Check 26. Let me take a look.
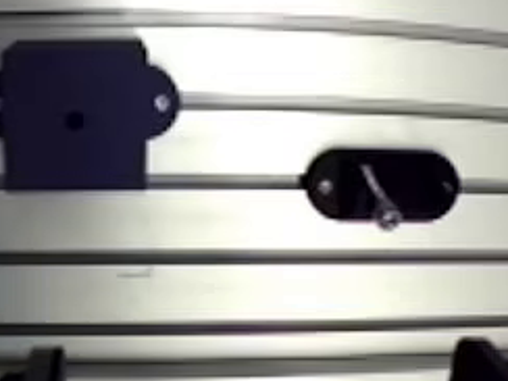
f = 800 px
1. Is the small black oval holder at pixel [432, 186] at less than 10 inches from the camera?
No.
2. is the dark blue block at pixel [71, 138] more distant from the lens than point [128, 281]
No.
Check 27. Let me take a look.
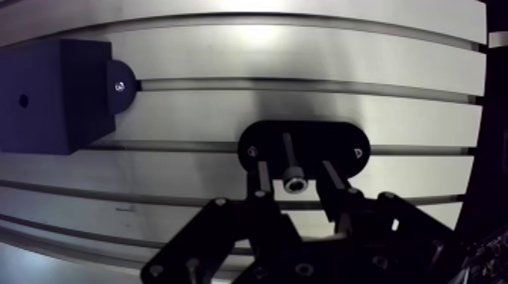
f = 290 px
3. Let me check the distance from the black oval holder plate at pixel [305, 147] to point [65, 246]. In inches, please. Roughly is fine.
The distance is about 11 inches.
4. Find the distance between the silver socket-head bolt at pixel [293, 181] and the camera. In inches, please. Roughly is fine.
The silver socket-head bolt at pixel [293, 181] sits about 7 inches away.
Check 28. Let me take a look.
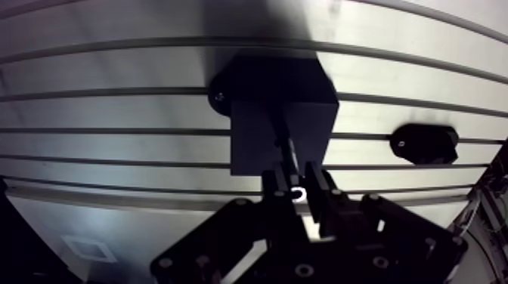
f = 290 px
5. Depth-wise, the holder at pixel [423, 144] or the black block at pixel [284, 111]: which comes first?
That's the black block.
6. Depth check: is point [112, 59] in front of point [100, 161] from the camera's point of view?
Yes.
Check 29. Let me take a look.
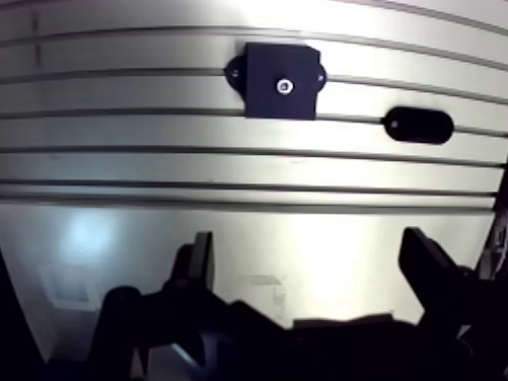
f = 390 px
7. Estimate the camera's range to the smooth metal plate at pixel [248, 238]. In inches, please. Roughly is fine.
It's roughly 21 inches from the lens.
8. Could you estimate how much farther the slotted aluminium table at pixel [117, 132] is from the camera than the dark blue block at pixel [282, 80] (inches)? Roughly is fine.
My estimate is 4 inches.
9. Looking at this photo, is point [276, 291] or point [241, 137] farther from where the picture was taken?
Point [276, 291] lies farther out.
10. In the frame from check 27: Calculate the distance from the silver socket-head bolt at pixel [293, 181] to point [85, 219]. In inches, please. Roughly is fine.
Around 8 inches, point to point.
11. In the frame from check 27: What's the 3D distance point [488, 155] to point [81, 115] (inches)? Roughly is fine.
Roughly 14 inches in a straight line.
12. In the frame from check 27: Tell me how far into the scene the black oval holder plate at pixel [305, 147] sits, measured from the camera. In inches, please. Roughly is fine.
Its depth is about 8 inches.
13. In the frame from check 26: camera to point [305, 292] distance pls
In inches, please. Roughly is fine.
Approximately 21 inches.
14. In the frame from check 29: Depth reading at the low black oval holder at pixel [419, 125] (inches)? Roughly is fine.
About 18 inches.
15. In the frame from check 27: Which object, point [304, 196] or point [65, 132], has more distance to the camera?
Point [304, 196].
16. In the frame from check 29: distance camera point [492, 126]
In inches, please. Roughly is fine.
Close to 19 inches.
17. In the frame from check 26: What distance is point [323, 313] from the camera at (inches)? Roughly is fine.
It's roughly 21 inches from the lens.
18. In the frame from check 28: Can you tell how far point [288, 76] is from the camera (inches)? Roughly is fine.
Close to 8 inches.
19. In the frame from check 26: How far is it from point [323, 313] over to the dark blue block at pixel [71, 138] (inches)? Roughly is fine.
Roughly 9 inches in a straight line.
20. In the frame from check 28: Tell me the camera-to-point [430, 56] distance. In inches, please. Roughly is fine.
9 inches, roughly.
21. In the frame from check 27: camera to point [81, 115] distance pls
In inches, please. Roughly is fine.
7 inches from the camera.
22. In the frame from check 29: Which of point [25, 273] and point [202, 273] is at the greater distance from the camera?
Point [25, 273], by depth.
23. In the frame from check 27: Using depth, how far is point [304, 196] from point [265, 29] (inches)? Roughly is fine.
Somewhere around 5 inches.
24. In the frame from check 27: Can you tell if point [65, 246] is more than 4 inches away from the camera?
Yes.
